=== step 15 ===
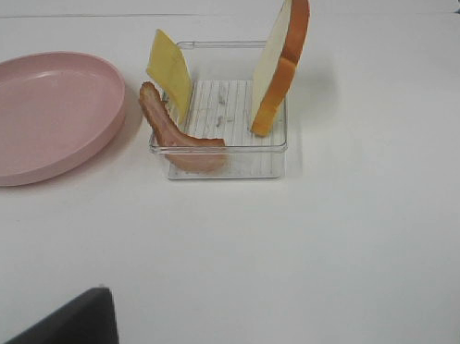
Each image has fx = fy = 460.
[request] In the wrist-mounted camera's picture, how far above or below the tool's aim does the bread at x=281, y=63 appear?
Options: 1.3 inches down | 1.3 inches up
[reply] 1.3 inches up
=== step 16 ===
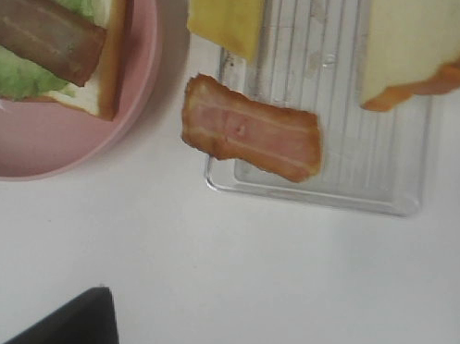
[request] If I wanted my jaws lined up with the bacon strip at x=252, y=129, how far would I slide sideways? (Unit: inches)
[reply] 0.7 inches to the left
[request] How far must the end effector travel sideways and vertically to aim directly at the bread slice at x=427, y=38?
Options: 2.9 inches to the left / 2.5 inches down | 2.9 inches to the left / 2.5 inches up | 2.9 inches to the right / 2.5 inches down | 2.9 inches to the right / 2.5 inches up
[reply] 2.9 inches to the right / 2.5 inches up
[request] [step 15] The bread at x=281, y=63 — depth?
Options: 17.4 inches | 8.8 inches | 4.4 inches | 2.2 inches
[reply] 17.4 inches
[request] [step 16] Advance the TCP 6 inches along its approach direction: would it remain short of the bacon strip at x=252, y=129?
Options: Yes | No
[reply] Yes
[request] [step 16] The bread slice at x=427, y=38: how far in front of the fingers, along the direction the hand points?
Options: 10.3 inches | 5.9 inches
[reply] 5.9 inches
